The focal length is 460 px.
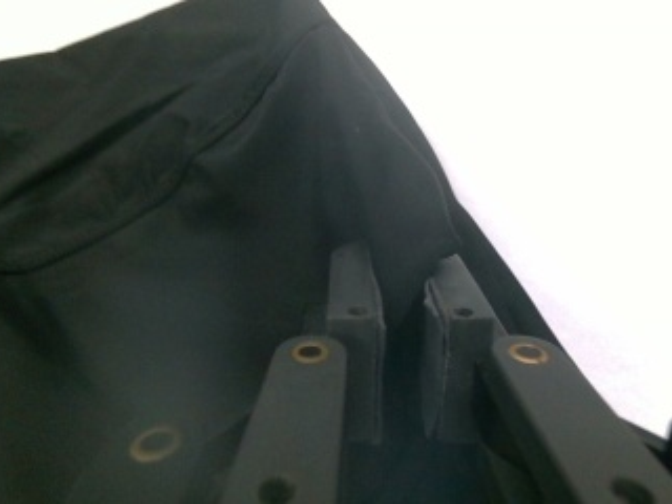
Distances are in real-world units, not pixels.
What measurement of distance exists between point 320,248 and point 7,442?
0.323ft

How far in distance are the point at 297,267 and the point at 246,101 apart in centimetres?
7.4

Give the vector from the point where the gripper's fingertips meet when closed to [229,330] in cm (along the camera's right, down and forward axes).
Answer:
(-4.2, 1.6, 1.8)

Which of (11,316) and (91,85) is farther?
(91,85)

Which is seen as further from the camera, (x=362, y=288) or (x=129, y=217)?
(x=129, y=217)

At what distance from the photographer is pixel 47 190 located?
0.183m

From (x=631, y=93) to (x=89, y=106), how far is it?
0.719 feet

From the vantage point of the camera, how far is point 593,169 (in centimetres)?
15.8

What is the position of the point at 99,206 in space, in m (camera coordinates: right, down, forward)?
(-0.089, -0.017, 0.174)

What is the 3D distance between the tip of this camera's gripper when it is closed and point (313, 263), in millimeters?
30

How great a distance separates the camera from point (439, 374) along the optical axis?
78mm

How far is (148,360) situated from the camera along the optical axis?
13.0cm

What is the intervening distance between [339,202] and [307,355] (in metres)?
0.070

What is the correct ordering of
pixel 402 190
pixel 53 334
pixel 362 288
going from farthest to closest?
pixel 53 334, pixel 402 190, pixel 362 288

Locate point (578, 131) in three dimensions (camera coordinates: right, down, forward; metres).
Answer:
(0.091, -0.045, 0.167)

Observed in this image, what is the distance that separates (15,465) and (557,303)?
6.09 inches

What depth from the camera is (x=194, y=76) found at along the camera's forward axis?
185 millimetres

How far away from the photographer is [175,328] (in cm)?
13.5

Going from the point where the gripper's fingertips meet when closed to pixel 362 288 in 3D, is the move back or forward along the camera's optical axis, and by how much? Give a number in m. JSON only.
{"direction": "back", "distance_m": 0.026}

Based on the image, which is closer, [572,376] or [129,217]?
[572,376]

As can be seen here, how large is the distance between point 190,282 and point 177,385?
0.115 ft

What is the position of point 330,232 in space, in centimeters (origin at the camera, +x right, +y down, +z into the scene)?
(-0.1, -0.6, 13.6)

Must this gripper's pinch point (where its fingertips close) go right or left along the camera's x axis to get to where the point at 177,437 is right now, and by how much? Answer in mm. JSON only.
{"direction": "left", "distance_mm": 31}

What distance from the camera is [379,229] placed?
111 mm

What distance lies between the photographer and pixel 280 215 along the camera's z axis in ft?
0.490

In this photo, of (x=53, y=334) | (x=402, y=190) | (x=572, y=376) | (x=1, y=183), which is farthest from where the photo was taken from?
(x=1, y=183)

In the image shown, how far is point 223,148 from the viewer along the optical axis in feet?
0.551
